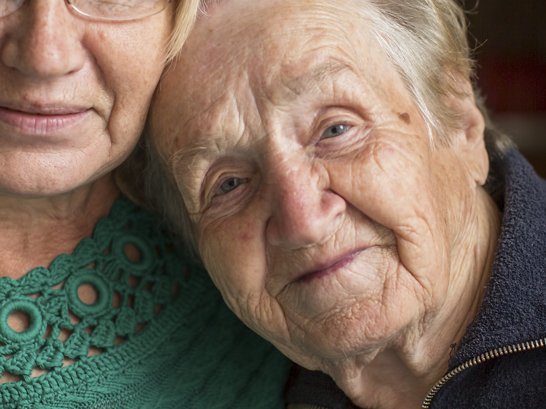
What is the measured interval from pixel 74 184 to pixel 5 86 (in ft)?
0.42

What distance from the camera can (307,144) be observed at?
1.12 metres

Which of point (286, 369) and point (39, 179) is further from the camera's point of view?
point (286, 369)

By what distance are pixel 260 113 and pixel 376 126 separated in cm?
12

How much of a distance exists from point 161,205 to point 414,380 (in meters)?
0.37

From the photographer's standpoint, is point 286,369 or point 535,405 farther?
point 286,369

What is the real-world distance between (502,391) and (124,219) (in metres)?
0.49

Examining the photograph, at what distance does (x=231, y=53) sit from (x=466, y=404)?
18.2 inches

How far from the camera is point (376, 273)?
1.12 meters

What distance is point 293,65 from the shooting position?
110 centimetres

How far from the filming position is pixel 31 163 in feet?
3.59

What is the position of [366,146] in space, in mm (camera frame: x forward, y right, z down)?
(1121, 99, -62)

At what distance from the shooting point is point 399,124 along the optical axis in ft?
3.75

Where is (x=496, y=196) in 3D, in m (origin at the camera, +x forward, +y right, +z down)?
(1.36, 0.29, -0.01)

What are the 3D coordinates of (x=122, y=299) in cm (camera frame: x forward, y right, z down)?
(124, -18, 11)

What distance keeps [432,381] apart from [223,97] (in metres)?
0.40

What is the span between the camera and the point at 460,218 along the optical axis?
1192 mm

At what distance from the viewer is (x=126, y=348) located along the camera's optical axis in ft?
3.96

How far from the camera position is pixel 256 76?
1.12m

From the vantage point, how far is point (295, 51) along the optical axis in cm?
111

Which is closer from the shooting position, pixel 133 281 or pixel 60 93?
pixel 60 93
